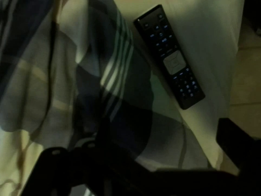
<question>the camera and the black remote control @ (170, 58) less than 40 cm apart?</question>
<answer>yes</answer>
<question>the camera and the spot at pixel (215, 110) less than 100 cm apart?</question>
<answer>yes</answer>
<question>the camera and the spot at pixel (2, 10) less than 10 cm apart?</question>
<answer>no</answer>
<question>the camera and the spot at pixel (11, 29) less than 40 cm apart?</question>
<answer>yes</answer>
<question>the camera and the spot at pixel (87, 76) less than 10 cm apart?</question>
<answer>no</answer>
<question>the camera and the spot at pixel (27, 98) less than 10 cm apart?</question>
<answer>no</answer>
